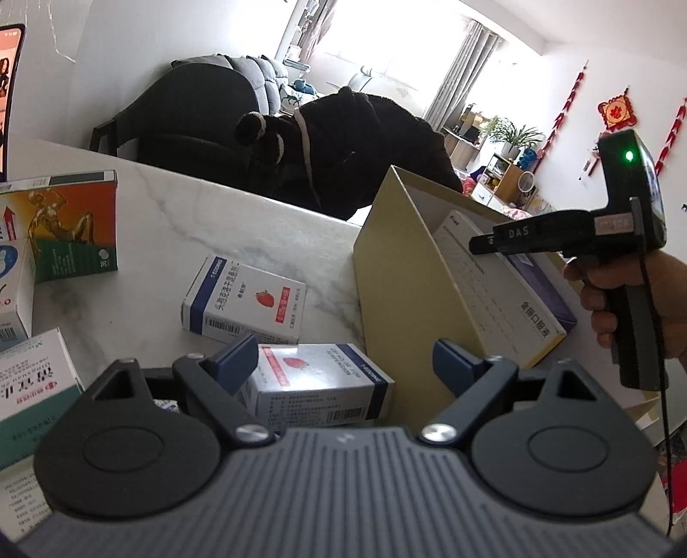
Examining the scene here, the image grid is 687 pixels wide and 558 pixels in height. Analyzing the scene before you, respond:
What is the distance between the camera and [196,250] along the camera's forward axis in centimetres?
28.4

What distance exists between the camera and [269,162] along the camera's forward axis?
2.526ft

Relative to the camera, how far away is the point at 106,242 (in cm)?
19.7

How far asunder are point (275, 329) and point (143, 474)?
173 mm

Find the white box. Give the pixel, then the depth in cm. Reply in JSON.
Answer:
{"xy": [494, 296], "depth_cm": 28.0}

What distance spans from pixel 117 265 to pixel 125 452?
228mm

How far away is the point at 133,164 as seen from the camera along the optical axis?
353mm

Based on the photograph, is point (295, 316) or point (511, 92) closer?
point (295, 316)

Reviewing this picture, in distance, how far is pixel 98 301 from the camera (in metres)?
0.190

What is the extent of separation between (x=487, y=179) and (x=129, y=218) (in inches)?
142.91

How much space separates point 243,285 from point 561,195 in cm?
316.4

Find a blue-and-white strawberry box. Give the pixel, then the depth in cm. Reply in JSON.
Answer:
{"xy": [318, 386], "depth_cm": 16.3}

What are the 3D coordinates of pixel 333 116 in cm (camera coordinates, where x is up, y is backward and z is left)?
(42.0, -83.7, 3.4)

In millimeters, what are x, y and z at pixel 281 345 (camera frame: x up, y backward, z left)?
(-53, -204, 43)

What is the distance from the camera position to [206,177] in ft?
3.304

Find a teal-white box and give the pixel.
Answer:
(34,386)

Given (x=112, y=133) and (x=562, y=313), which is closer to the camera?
(x=562, y=313)

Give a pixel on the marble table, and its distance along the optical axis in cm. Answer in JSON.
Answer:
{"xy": [172, 215], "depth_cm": 31.0}

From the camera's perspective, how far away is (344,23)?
346.3 centimetres

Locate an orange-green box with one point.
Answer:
(65, 223)

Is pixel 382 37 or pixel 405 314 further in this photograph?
pixel 382 37

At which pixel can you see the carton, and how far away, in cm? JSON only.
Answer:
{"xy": [395, 275], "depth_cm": 24.7}

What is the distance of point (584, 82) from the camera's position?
2195mm
